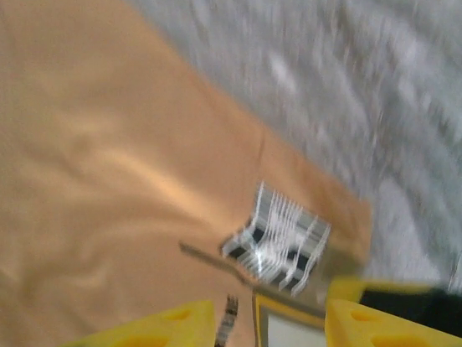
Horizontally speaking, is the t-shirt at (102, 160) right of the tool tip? No.
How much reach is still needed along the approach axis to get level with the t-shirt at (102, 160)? About 0.09 m.
